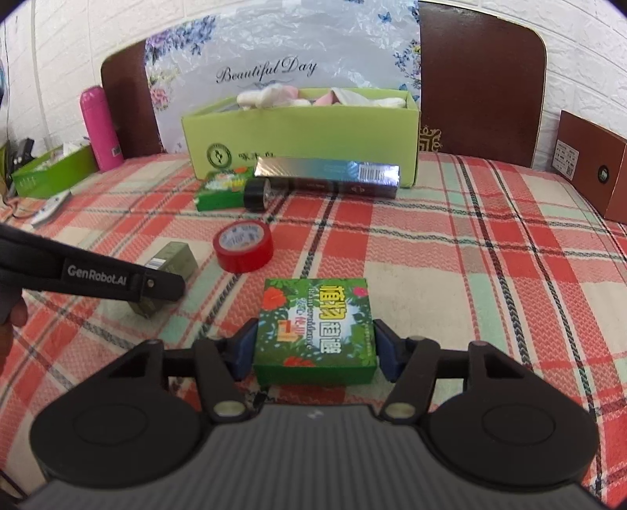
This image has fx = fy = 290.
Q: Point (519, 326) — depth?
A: 15.8cm
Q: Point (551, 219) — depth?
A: 24.8cm
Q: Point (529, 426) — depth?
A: 4.1cm
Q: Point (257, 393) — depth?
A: 13.4cm
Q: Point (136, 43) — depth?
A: 37.7cm
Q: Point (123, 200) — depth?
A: 34.0cm
